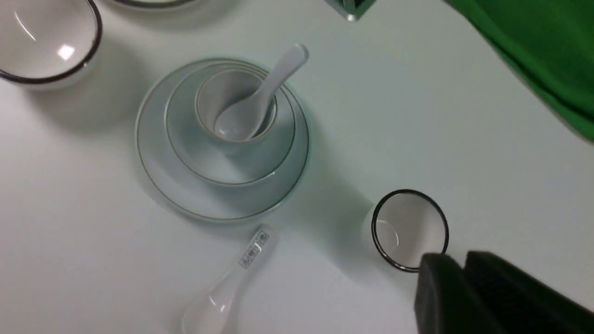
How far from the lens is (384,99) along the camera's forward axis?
1.703 feet

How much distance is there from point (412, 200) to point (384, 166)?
90 mm

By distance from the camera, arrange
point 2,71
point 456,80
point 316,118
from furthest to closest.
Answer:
point 456,80
point 316,118
point 2,71

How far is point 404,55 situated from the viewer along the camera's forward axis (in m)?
0.541

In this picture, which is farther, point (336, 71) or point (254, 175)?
point (336, 71)

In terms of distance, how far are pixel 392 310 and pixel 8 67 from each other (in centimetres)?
45.6

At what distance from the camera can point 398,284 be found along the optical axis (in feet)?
1.518

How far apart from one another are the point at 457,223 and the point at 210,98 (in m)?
0.313

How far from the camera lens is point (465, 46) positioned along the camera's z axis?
0.564 metres

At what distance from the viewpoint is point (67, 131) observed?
434 mm

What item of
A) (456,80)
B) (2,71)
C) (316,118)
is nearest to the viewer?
(2,71)

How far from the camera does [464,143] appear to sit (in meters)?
0.527

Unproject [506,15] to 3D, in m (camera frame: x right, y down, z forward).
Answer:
(0.255, -0.203, 0.538)

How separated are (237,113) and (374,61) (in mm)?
192

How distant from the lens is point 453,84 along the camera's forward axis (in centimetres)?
54.5

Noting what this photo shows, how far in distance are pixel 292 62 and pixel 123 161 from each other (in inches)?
8.43

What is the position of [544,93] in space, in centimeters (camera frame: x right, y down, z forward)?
(31.8, -10.8, 56.4)

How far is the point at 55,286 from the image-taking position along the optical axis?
0.395 metres

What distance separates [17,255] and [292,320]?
26.9 cm

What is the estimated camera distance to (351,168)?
19.22 inches

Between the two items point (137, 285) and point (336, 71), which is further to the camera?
point (336, 71)

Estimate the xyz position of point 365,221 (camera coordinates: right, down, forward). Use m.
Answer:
(0.060, 0.047, 0.419)

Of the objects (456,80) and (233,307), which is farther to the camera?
(456,80)
